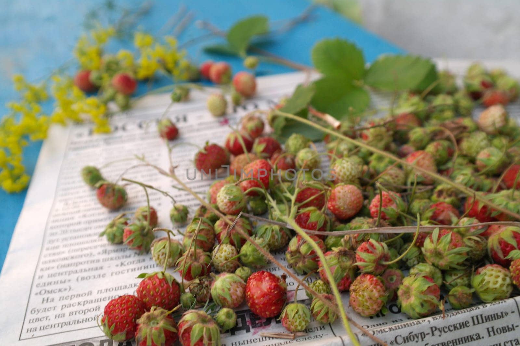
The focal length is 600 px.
Depth check: which is nearer the camera, the green strawberry leaf at (401, 73) or the unripe green strawberry at (492, 283)? the unripe green strawberry
From this vantage point, how far off is the red berry with seeds at (122, 317)? A rough figure will do. about 196 mm
Range to the wild strawberry at (266, 293)? A rough figure will do. about 199 mm
